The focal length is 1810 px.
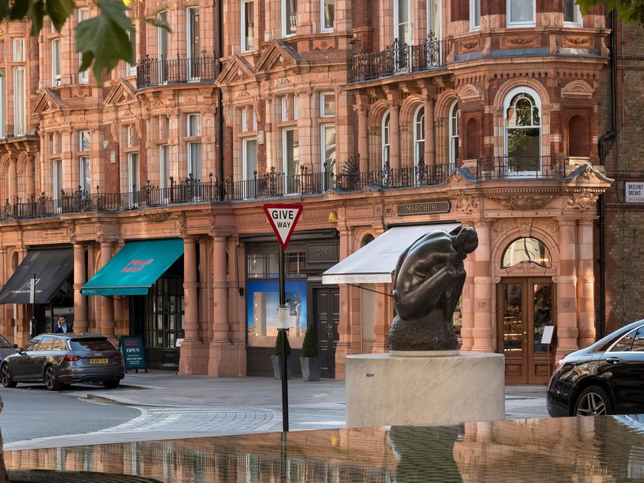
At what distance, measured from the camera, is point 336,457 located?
1288 centimetres

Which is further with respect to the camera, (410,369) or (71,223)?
(71,223)

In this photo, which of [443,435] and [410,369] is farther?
[410,369]

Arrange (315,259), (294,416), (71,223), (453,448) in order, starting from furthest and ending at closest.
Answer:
(71,223)
(315,259)
(294,416)
(453,448)

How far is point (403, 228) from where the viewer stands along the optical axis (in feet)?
145

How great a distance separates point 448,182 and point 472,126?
1443 mm

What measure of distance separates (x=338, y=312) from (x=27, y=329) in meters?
17.3

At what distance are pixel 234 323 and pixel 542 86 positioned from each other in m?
12.8

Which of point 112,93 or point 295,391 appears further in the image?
point 112,93

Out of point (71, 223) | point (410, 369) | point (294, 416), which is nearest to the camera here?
point (410, 369)

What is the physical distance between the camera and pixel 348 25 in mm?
46895

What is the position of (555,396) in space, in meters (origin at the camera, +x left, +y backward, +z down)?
(-2.93, -22.87, 1.94)

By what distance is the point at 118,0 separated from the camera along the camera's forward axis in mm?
5381

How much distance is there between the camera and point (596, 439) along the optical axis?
1436 centimetres

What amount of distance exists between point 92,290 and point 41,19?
4886 cm

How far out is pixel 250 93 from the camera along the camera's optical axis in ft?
164

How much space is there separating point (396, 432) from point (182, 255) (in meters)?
37.3

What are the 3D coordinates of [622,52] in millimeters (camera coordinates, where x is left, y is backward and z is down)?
(-7024, -42814, -4426)

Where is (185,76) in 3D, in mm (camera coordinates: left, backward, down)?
(3964, -52545, -4793)

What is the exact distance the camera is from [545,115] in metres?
42.0

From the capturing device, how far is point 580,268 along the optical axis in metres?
41.8

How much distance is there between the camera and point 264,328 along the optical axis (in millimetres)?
49952

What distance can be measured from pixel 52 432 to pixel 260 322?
23.9 m
